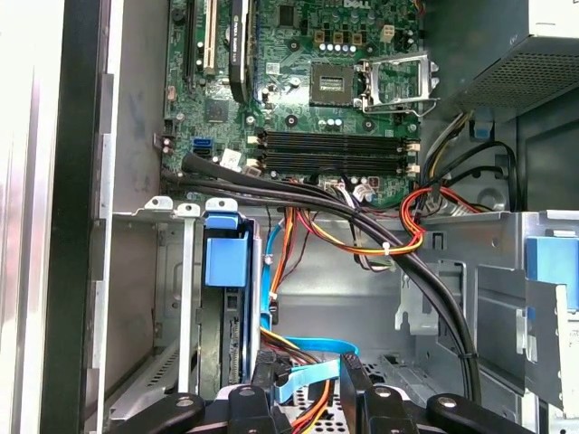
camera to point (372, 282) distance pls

~361 mm.

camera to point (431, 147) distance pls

~353 mm.

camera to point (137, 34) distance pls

~267 mm.

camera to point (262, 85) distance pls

~345 mm.

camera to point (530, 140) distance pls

~342 mm.

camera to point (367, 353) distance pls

~355 mm.

